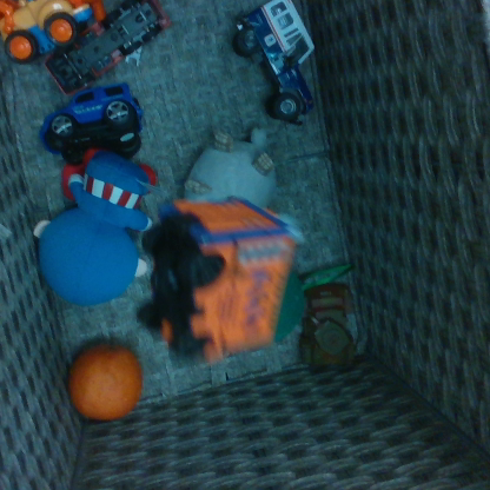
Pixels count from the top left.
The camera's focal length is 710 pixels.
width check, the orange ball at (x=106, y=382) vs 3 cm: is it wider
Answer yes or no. yes
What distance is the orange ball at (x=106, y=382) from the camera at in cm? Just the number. 42.8
